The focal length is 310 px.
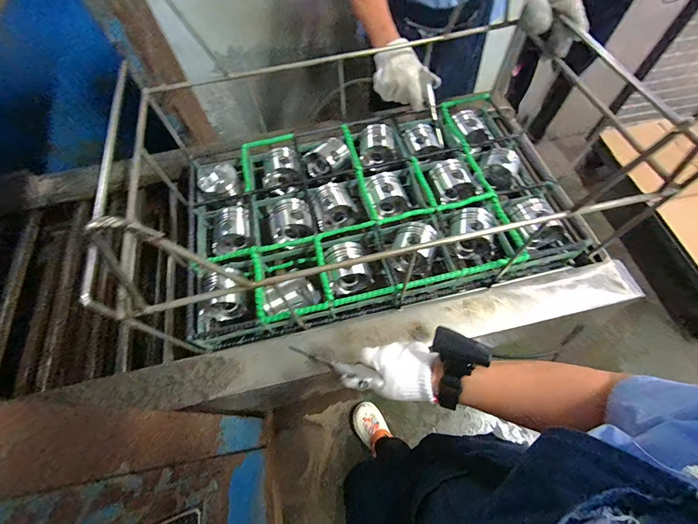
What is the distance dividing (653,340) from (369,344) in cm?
139.1

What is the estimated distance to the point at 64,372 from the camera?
69.4 cm

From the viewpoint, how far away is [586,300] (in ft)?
2.06

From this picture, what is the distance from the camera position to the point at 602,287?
0.64m

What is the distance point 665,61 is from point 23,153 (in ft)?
8.46

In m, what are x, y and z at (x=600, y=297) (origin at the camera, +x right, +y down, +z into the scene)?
(0.509, 0.072, 0.629)

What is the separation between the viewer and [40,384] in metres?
0.65

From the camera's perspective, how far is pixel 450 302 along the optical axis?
630 millimetres

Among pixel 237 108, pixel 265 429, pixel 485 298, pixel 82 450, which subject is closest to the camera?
pixel 82 450

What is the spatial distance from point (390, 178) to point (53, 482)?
0.71m

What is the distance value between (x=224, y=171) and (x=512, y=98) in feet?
5.71

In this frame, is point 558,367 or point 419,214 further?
point 419,214

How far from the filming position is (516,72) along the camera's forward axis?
164.2cm

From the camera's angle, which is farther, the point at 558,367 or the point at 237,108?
the point at 237,108

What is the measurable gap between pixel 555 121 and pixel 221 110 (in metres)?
1.73

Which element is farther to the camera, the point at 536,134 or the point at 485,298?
the point at 536,134

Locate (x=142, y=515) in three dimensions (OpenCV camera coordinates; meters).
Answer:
(-0.261, 0.321, 0.394)

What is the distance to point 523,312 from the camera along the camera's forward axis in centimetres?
62.3

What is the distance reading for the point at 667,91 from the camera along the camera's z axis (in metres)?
1.58

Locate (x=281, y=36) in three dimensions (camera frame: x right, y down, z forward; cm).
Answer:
(-24.0, -79.5, 110.0)

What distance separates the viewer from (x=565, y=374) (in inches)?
13.89

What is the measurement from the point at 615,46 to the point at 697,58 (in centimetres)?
32.5

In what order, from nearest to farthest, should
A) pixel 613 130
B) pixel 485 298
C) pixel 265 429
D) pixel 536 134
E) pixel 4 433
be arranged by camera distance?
pixel 4 433 → pixel 485 298 → pixel 265 429 → pixel 613 130 → pixel 536 134
